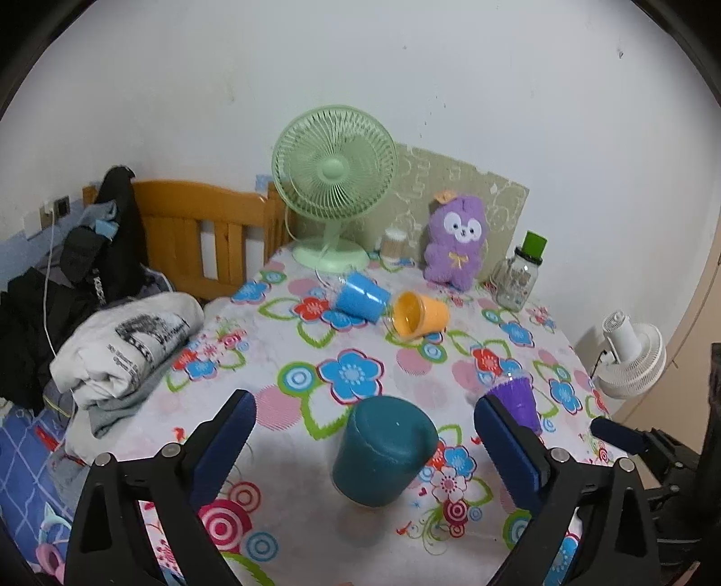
Euclidean the wooden chair at [177, 244]–the teal cup at [383, 451]	34.0 inches
estimated depth of the purple plush toy at [455, 243]	22.7 inches
estimated 3D distance, the blue cup at [361, 295] to the small container at [392, 241]	10.9 inches
depth difference (the wooden chair at [177, 244] farther than the green desk fan at [334, 180])	11.3 inches
foreground pick, the floral tablecloth at [271, 406] vs the teal cup at [383, 451]	the teal cup
viewer distance to the small container at [392, 241]	25.3 inches
